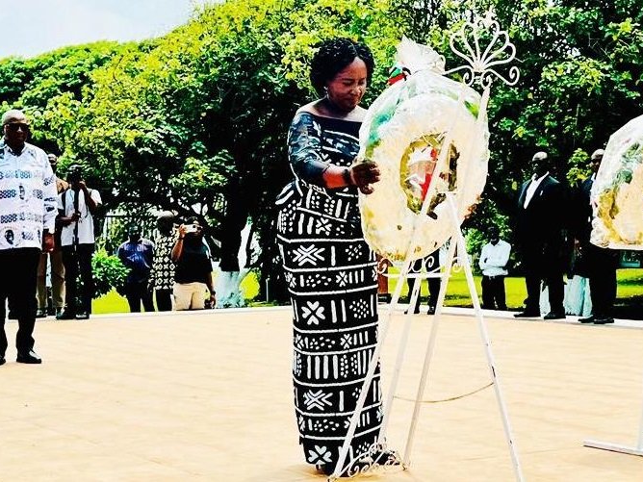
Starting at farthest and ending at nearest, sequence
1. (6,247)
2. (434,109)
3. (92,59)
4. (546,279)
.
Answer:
(92,59)
(546,279)
(6,247)
(434,109)

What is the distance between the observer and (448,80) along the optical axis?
552cm

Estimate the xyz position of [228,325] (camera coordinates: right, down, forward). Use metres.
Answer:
(-1.20, 1.10, 15.19)

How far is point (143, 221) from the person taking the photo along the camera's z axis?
2462 cm

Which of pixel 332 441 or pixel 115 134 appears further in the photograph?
pixel 115 134

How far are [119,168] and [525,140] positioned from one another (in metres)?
11.0

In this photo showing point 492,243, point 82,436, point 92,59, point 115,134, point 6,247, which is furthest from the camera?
point 92,59

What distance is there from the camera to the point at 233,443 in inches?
257

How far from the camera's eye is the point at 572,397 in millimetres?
8298

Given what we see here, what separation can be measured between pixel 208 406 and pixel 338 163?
2929 millimetres

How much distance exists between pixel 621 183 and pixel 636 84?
536 inches

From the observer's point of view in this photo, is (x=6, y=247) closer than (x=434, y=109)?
No

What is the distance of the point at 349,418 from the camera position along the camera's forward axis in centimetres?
563

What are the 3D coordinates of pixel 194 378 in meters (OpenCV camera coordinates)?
(-1.04, 1.13, 9.59)

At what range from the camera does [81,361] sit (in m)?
10.8

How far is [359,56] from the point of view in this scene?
5622 millimetres

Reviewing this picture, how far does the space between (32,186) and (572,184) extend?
10602mm

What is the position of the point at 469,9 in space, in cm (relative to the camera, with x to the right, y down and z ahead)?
(291, -457, 2296)

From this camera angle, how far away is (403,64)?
218 inches

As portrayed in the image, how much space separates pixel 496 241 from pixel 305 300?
13904 millimetres

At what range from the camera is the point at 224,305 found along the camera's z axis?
22610mm

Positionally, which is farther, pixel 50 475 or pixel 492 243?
pixel 492 243

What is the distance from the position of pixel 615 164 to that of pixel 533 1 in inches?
605
